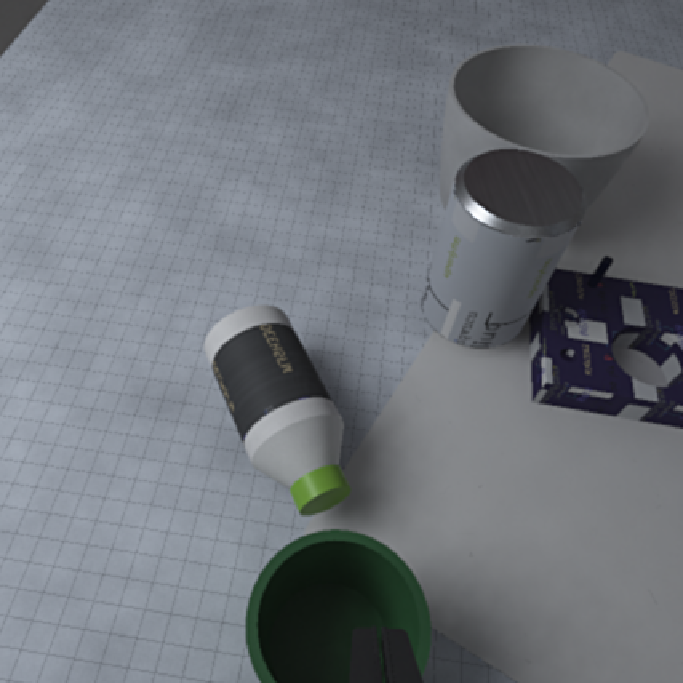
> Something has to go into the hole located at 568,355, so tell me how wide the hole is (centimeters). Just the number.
1.1
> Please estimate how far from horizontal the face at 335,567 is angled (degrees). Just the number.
86
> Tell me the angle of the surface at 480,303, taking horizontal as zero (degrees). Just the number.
90
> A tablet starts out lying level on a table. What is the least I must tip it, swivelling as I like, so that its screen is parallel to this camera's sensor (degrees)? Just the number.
37
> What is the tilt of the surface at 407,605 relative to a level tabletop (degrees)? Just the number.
88
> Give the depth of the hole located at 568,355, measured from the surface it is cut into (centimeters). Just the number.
0.5
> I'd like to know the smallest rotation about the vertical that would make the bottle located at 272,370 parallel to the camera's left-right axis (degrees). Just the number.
64
